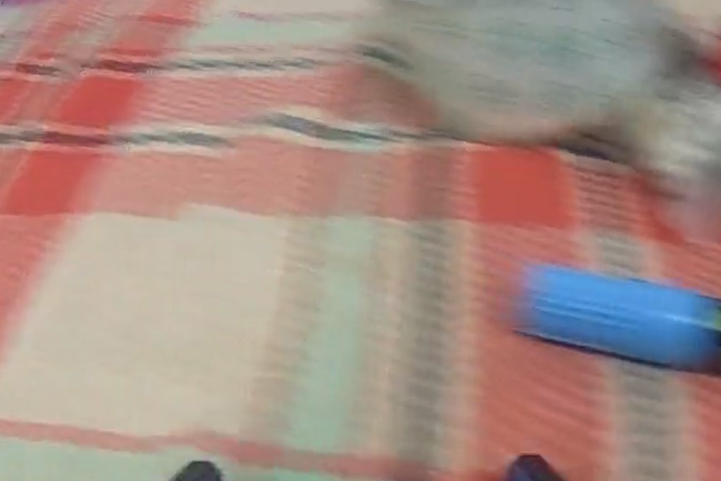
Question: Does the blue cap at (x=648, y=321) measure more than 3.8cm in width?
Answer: no

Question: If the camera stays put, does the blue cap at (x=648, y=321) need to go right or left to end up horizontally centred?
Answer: left

